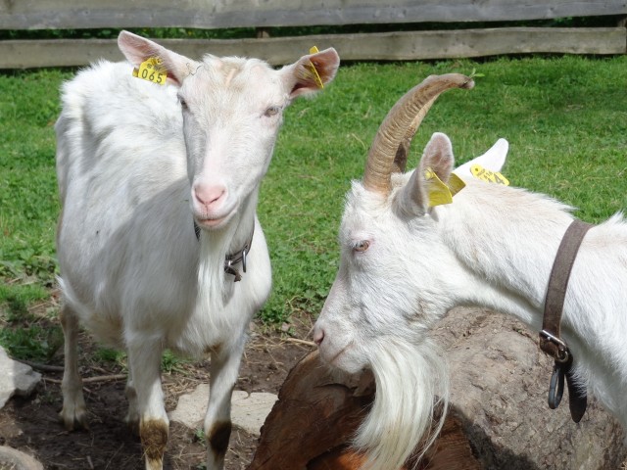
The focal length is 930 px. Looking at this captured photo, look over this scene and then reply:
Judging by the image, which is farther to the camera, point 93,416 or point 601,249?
point 93,416

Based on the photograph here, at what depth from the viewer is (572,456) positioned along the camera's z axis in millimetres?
3695

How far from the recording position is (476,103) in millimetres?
9406

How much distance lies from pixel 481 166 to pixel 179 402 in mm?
2136

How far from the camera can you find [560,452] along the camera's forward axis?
12.0ft

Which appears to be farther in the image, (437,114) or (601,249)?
(437,114)

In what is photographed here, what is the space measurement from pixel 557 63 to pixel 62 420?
772 centimetres

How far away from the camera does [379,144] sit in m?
2.99

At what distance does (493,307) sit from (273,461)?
1.08 m

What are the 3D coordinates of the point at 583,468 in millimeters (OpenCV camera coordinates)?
(1103, 955, 3787)

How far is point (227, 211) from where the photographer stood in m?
3.12

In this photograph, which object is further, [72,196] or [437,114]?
[437,114]

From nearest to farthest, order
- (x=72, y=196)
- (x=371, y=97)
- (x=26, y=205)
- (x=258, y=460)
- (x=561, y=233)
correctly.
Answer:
(x=561, y=233) < (x=258, y=460) < (x=72, y=196) < (x=26, y=205) < (x=371, y=97)

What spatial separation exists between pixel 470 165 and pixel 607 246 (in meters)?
0.64

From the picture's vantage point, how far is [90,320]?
428cm

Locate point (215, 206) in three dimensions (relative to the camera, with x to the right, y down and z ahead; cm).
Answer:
(-33, -10, 307)

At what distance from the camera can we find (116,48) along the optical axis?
1063 centimetres

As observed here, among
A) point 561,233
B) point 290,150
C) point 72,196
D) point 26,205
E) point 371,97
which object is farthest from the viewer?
point 371,97

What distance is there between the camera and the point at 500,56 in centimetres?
1101

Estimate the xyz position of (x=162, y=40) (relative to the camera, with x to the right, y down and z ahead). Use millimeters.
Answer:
(-1725, -2216, 10555)

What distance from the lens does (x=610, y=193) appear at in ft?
21.6

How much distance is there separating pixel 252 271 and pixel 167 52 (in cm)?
94

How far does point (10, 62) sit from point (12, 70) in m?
0.16
